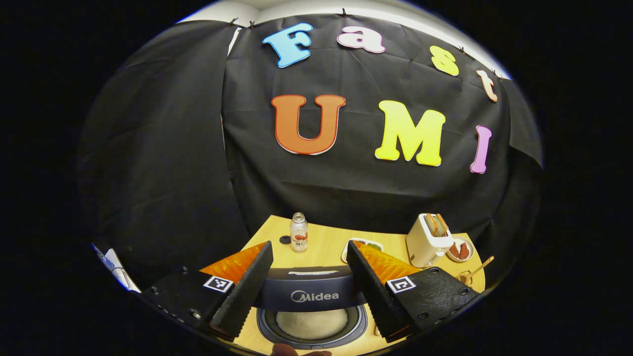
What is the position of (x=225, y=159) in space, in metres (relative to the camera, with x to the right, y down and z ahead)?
(-0.445, -0.107, 0.692)

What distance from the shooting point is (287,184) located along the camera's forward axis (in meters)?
0.73

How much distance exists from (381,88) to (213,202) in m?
0.98

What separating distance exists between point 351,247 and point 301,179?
1.935 feet

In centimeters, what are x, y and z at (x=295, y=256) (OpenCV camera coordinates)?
(-6.7, 31.1, 49.1)

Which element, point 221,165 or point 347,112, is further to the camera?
point 221,165

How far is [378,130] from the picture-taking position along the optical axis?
0.60 metres

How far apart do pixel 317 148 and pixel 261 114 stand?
0.32 metres

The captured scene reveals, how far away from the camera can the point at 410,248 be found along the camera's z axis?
1.524ft

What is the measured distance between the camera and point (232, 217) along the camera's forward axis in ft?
2.55

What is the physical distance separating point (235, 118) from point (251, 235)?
79.6 centimetres

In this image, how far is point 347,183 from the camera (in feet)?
2.24

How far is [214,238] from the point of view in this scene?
0.67m

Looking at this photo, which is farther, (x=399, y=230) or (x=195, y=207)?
(x=399, y=230)

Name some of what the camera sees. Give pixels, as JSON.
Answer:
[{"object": "rice cooker", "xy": [311, 326]}]

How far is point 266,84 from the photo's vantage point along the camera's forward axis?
59.1 centimetres

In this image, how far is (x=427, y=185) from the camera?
2.038 feet
